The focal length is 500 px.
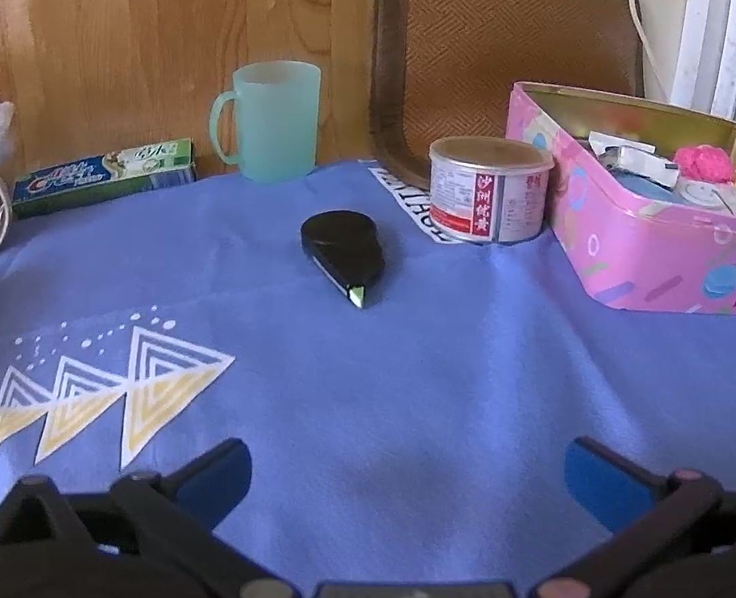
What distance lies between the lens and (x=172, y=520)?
0.076 m

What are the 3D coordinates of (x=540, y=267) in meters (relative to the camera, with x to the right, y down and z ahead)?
(0.102, -0.019, 0.287)

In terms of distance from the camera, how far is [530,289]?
0.844 feet

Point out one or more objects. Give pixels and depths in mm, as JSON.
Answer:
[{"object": "brown mat", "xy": [504, 58], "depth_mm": 493}, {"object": "round can", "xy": [487, 189], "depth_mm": 303}, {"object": "pink yarn ball", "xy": [704, 162], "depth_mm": 381}, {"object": "pink macaron biscuit tin", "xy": [706, 260], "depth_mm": 235}, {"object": "green mug", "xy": [271, 122], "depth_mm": 415}]

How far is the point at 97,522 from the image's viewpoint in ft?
0.263

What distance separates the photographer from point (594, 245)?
266mm

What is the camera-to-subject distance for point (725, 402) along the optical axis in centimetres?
19.9

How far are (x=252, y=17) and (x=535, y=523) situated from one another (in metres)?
0.498

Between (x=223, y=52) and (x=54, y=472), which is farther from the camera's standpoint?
(x=223, y=52)

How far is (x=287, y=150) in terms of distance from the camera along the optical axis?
441 mm

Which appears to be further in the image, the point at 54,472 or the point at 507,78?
the point at 507,78

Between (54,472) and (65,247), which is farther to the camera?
(65,247)

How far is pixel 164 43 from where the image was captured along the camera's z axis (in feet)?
1.425

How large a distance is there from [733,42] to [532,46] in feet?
1.084

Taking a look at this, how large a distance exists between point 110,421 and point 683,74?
77.2 cm

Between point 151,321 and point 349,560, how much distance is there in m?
0.175

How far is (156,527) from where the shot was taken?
0.239ft

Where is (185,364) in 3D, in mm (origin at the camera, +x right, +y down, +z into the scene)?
(-90, 31, 233)
